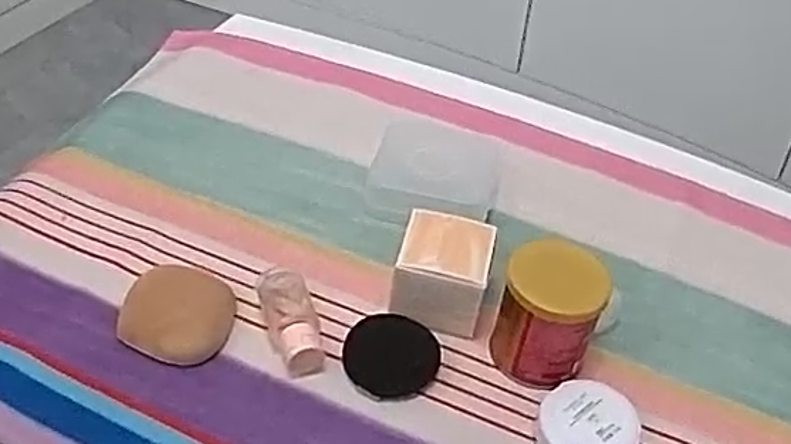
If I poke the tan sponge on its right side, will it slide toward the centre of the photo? no
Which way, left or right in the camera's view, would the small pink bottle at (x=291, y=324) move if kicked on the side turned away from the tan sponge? left
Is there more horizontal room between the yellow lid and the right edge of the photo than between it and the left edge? no
